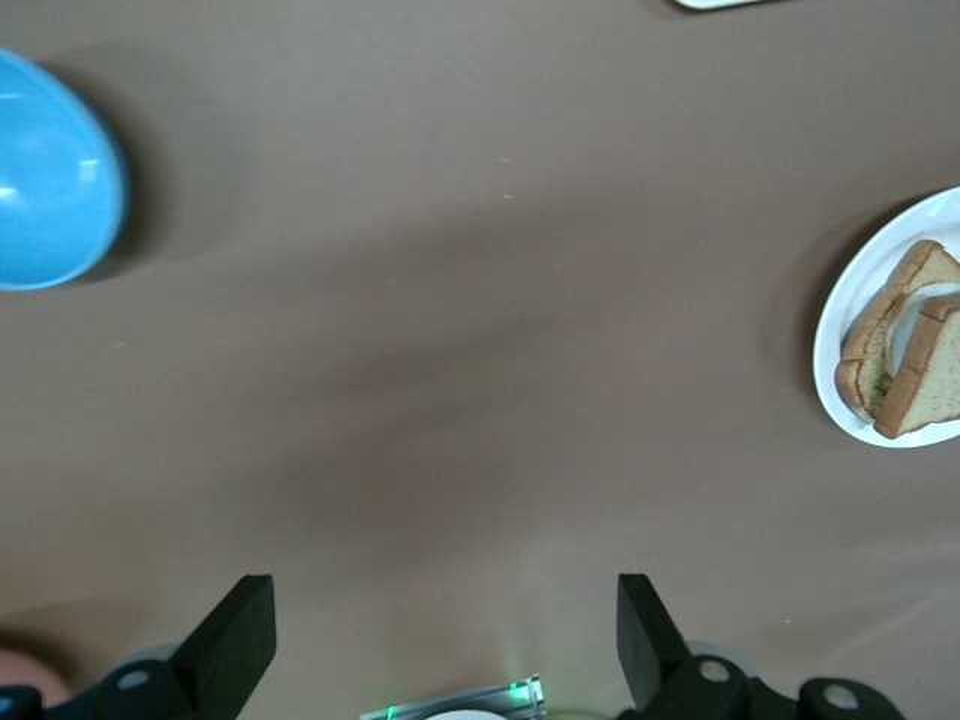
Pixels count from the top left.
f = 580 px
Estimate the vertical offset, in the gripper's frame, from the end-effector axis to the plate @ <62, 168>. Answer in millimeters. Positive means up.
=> 171
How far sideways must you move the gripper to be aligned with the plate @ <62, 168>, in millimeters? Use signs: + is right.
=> -262
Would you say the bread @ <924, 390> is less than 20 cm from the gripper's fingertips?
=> No.
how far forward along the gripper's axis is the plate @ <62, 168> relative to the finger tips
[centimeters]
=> 22.2
